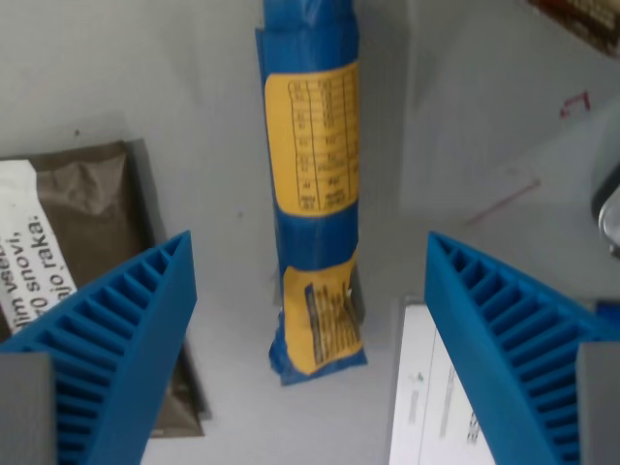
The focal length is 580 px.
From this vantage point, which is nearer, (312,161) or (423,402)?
(312,161)

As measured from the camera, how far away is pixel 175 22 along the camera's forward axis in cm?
21.4

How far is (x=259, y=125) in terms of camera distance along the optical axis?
0.749 ft

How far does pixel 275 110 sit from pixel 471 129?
0.259 ft

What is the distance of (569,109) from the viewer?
22.4cm

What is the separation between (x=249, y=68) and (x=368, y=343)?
0.431ft

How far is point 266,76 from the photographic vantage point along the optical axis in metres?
0.199

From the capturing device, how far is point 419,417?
28.4 centimetres

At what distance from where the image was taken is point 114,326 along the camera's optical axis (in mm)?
115

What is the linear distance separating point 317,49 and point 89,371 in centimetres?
12.4

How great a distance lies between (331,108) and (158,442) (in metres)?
0.195

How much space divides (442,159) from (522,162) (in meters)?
0.031

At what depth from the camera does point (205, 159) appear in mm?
235

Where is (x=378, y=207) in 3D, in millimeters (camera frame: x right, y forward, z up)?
(27, 242, 13)

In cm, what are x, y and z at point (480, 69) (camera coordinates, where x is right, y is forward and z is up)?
(6.2, 21.8, 6.3)

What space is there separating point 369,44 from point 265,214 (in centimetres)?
7.9

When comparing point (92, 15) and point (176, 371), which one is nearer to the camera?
point (92, 15)

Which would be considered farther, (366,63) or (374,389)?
(374,389)

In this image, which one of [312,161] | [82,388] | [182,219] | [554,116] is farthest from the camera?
[182,219]

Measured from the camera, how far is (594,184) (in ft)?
0.772

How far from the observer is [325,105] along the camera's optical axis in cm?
19.2

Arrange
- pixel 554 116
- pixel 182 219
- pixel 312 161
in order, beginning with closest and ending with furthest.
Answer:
pixel 312 161
pixel 554 116
pixel 182 219

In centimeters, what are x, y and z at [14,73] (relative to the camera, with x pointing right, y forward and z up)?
(-11.3, 22.3, 6.2)
